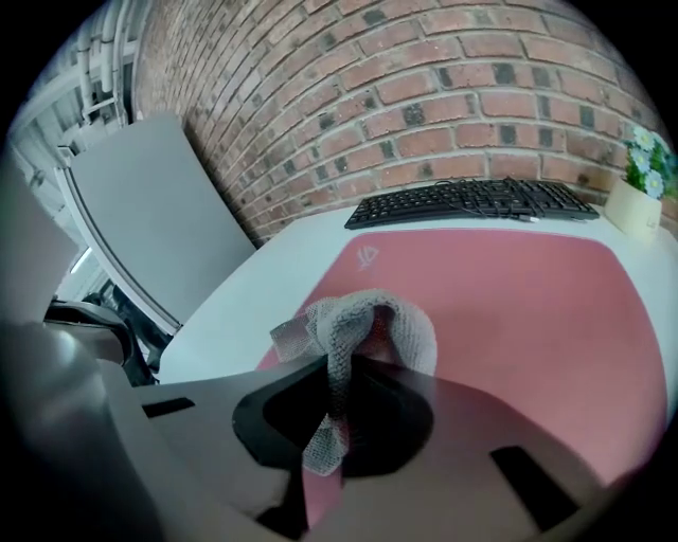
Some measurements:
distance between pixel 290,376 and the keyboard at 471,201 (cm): 29.1
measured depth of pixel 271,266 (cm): 32.0
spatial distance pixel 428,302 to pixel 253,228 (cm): 85.7
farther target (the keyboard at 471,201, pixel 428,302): keyboard at 471,201
